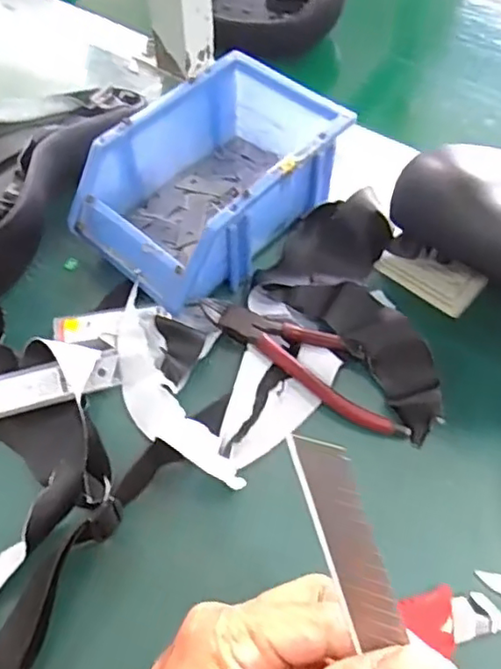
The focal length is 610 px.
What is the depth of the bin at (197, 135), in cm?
43.9
